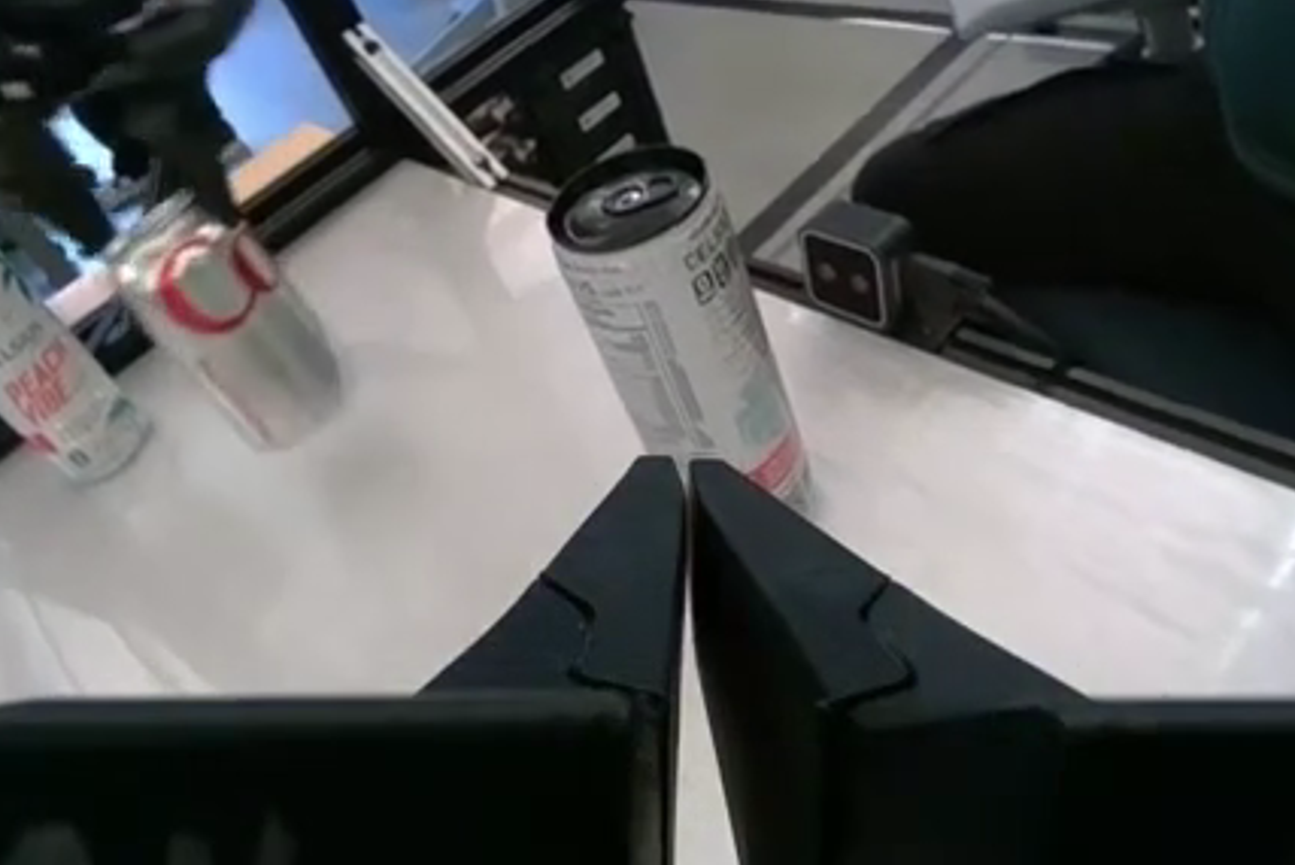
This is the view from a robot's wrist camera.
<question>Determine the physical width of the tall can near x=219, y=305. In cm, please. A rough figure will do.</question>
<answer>My estimate is 6 cm.</answer>
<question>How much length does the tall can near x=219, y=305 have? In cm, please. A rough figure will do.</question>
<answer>Around 13 cm, longest side.</answer>
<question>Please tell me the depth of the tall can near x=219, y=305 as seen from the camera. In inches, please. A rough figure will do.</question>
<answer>Close to 17 in.</answer>
